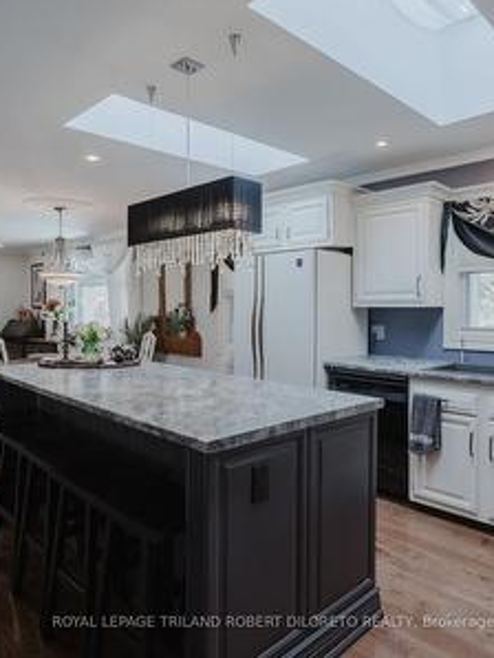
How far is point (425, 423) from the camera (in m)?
3.170
